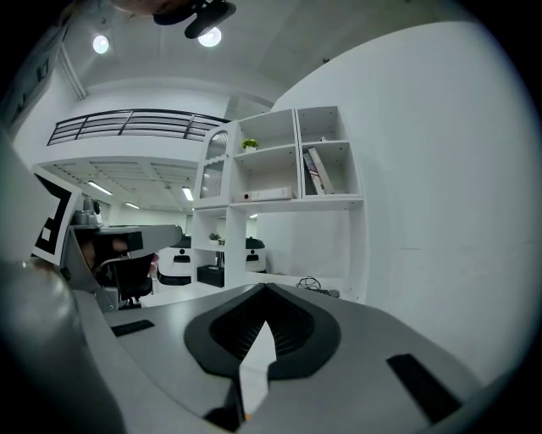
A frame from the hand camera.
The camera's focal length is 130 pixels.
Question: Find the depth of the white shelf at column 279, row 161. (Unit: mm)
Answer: 782

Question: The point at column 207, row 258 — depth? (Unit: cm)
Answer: 84.1

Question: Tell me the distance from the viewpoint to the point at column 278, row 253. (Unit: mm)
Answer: 1467

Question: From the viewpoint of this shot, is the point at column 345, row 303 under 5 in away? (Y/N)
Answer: Y

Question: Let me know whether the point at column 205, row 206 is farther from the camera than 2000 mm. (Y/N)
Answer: N

